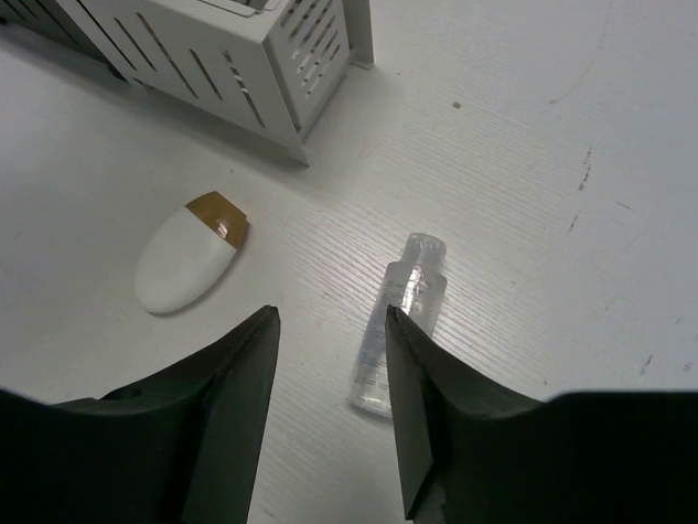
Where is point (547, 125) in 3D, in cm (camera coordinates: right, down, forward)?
(15.2, -10.5, 33.0)

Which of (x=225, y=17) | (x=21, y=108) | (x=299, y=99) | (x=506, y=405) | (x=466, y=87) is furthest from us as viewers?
(x=21, y=108)

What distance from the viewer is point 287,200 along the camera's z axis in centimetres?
33.7

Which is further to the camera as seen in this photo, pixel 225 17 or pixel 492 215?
pixel 492 215

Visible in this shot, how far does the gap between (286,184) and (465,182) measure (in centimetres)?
13.8

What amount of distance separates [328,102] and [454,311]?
19.9cm

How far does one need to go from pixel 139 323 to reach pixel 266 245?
0.368 ft

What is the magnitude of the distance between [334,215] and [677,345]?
247 millimetres

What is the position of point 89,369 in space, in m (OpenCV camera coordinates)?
(-0.193, 0.080, 0.318)

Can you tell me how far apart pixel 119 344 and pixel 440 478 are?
315 millimetres

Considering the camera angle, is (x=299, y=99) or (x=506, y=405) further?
(x=299, y=99)

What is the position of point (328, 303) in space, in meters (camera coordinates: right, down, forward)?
(-0.015, 0.030, 0.311)

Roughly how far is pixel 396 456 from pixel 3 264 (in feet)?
1.136

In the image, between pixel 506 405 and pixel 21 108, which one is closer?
pixel 506 405

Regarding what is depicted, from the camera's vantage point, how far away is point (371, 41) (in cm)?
34.0

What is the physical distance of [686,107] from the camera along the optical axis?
32.1cm

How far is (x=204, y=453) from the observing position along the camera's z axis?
77 millimetres

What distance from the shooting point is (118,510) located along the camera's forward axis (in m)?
0.055

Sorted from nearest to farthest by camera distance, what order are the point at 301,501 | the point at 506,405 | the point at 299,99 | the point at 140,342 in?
the point at 506,405, the point at 301,501, the point at 299,99, the point at 140,342

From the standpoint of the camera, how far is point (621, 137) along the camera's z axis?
320mm

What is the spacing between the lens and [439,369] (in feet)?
0.300

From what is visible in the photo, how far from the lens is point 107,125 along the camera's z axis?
1.240 feet

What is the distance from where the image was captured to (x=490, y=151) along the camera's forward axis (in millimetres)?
329
